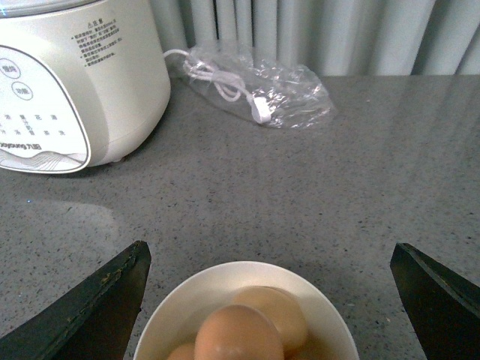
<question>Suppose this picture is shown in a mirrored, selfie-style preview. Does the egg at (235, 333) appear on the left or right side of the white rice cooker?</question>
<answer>Left</answer>
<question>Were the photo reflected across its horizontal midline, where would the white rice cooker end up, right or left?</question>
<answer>Left</answer>
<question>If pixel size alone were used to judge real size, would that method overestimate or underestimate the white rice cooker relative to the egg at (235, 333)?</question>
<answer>Underestimate</answer>
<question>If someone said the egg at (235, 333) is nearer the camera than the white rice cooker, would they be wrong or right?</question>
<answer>Right</answer>
